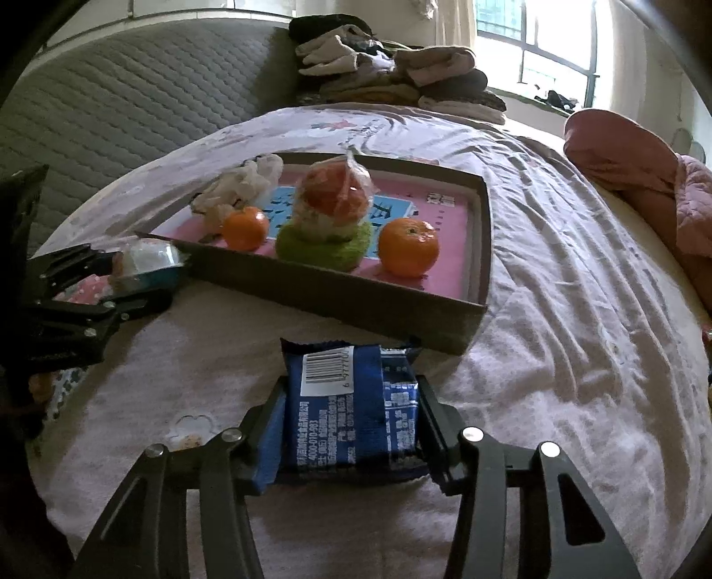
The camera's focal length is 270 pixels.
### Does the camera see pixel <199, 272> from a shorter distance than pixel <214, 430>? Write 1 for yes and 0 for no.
0

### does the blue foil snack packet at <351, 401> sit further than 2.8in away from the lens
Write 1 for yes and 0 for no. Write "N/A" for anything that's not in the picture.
1

